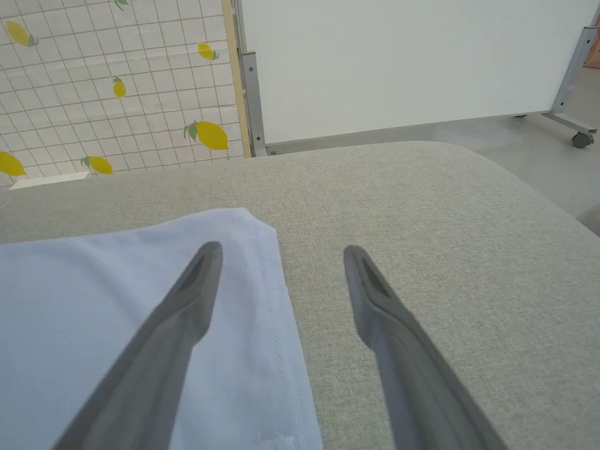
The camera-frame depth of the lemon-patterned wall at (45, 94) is 0.70 metres.
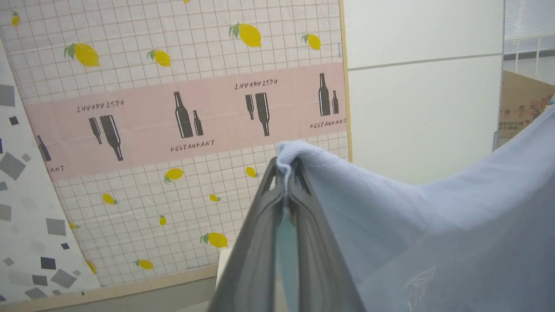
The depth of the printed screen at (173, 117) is 0.81 metres.
